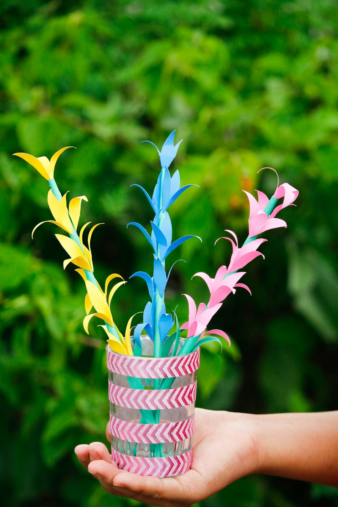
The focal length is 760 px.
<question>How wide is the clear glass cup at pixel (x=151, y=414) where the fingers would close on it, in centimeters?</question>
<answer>6.3 centimeters</answer>
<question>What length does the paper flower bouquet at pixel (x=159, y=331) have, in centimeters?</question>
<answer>25.5 centimeters</answer>
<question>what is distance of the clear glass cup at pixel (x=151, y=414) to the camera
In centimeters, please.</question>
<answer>56.9 centimeters</answer>
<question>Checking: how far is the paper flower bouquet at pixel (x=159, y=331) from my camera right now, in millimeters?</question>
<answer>579 millimeters</answer>
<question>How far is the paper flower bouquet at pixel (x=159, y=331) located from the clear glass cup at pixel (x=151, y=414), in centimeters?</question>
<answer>6.2 centimeters</answer>
